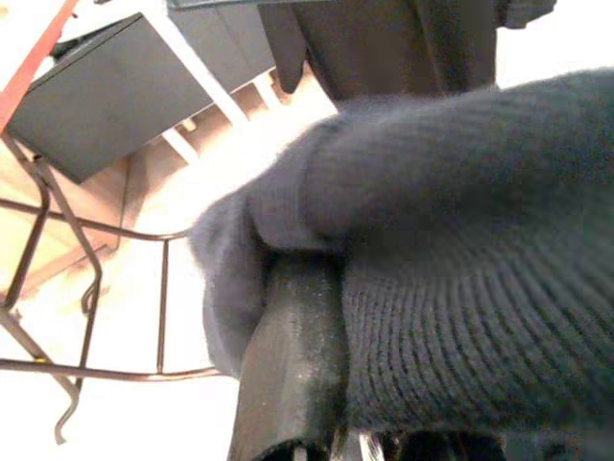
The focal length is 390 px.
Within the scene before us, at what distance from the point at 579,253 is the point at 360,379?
39 millimetres

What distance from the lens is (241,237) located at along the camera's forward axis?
0.07 metres

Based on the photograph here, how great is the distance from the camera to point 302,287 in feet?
0.21

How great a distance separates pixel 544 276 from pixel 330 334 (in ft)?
0.12

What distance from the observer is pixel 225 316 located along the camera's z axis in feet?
0.25

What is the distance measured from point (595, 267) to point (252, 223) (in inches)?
2.22

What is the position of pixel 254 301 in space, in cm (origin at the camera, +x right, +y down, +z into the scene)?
(-1.1, 1.3, 7.6)

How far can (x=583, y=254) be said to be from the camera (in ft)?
0.19

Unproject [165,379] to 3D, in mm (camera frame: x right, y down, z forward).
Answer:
(-278, 276, 750)

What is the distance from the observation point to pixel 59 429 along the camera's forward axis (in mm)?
958

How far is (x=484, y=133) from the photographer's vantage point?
0.206 ft

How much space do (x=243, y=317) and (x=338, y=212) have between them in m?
0.03

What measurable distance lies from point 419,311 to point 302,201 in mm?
24

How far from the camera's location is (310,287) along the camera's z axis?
0.211 feet

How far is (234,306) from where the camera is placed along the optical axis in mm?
76

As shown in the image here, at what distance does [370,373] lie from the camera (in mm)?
56

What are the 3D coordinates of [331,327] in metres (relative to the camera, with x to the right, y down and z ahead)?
(0.004, 0.014, 0.060)

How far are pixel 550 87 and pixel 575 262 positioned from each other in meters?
0.03
